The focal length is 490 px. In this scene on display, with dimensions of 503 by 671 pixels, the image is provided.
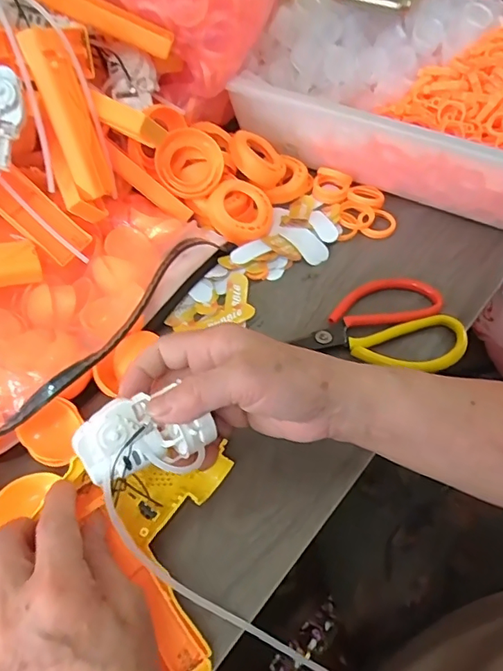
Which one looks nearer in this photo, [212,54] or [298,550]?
[298,550]

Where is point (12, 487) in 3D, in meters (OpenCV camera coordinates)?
(-0.144, 0.092, 0.297)

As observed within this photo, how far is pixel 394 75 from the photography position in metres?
0.475

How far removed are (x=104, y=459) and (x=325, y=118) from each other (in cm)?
33.7

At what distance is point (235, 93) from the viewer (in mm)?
447

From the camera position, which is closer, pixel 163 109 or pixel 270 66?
pixel 163 109

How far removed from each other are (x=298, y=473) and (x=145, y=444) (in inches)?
4.32

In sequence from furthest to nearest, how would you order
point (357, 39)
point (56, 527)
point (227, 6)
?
point (357, 39) > point (227, 6) > point (56, 527)

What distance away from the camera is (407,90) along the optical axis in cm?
47.5

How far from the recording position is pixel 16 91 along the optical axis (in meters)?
0.325

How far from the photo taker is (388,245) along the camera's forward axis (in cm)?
44.1

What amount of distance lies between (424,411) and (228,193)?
0.260 m

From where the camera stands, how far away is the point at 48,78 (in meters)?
0.331

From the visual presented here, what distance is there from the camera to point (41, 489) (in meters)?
0.303

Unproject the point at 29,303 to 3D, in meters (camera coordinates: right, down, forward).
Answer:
(-0.163, -0.024, 0.362)

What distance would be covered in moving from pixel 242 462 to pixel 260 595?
0.078 meters

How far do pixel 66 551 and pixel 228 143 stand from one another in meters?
0.362

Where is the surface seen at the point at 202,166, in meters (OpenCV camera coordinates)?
(-0.043, -0.149, 0.433)

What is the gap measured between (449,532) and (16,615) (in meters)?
0.351

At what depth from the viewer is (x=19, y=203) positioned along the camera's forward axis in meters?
0.364

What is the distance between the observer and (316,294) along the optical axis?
41.2cm

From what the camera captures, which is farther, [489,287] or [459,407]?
[489,287]

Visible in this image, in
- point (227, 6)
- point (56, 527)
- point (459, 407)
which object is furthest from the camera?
point (227, 6)
